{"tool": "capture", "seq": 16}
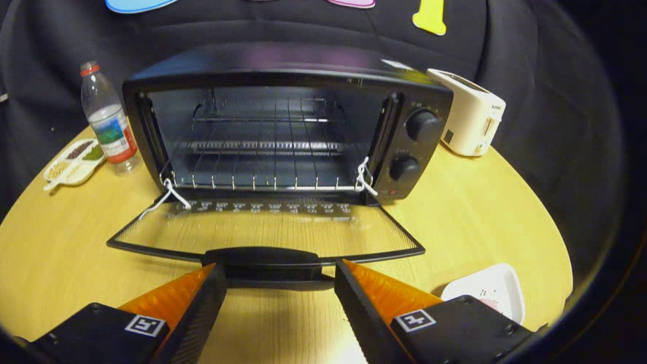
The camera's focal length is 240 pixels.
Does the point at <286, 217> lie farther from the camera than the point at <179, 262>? Yes.
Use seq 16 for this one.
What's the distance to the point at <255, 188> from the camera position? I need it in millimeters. ~301 millimeters.
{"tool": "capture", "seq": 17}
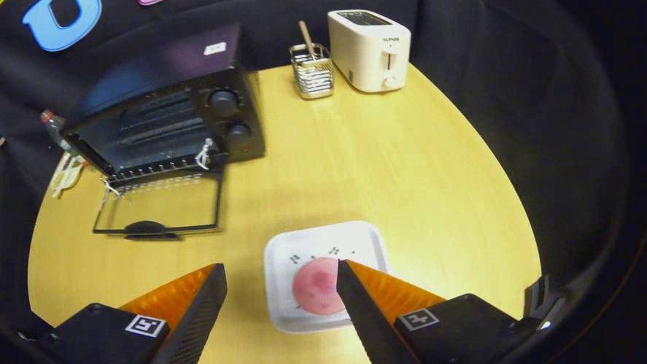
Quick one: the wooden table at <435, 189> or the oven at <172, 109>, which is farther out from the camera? The oven.
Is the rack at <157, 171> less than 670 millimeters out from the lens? Yes.
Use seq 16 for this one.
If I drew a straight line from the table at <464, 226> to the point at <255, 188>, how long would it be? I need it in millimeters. ~321 millimeters.
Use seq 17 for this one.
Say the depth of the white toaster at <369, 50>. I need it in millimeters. ~387 millimeters.
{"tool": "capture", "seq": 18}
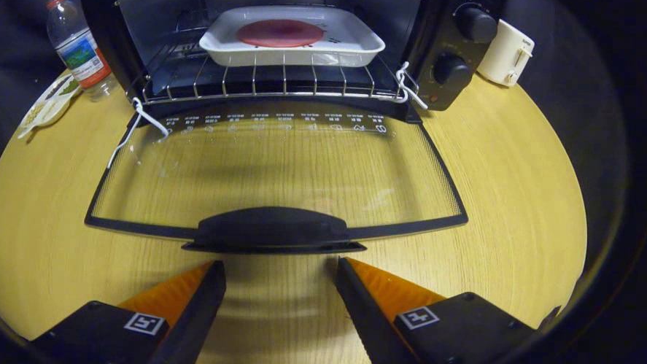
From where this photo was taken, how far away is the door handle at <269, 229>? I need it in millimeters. ~169 millimeters.
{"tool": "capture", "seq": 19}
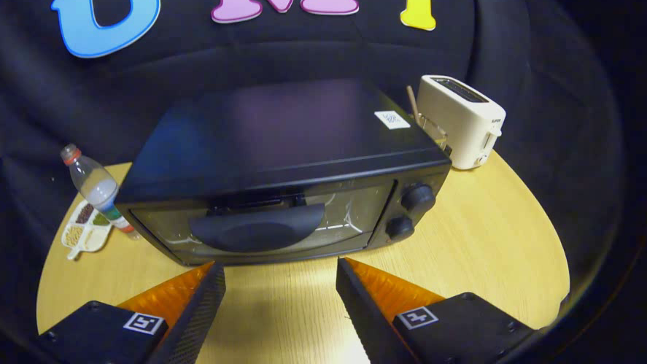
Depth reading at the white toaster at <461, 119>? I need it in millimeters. ~415 millimeters.
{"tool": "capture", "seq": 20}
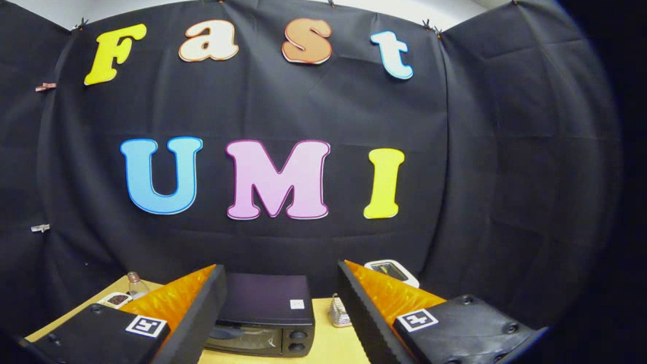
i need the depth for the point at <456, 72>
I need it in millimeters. ~973 millimeters.
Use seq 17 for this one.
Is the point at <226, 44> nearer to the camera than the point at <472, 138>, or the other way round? The point at <226, 44>.
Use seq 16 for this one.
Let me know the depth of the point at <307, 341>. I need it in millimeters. ~189 millimeters.
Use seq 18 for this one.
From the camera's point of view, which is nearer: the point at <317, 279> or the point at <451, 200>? The point at <317, 279>.
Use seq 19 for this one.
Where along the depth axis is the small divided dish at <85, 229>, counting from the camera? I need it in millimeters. ~305 millimeters.
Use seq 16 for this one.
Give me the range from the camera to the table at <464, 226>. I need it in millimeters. ~324 millimeters.
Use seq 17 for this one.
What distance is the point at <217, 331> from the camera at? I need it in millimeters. ~247 millimeters.
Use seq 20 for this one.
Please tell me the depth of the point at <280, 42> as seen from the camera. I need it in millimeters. ~789 millimeters.
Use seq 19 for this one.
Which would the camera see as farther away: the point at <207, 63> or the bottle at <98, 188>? The point at <207, 63>.
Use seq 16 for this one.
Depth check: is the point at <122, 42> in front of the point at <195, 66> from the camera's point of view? No.
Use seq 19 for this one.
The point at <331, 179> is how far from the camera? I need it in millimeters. ~177 millimeters.
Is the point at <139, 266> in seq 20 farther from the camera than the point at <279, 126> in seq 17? Yes.
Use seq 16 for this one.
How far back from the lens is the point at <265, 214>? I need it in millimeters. ~306 millimeters.
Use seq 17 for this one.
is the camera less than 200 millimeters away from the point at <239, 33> No.
